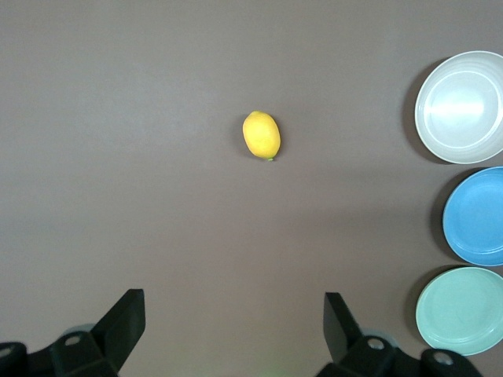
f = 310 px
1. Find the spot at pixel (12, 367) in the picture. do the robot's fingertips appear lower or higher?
The robot's fingertips are higher in the picture.
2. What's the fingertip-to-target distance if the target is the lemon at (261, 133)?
39.4 centimeters, roughly.
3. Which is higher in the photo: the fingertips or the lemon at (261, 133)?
The lemon at (261, 133) is higher in the photo.
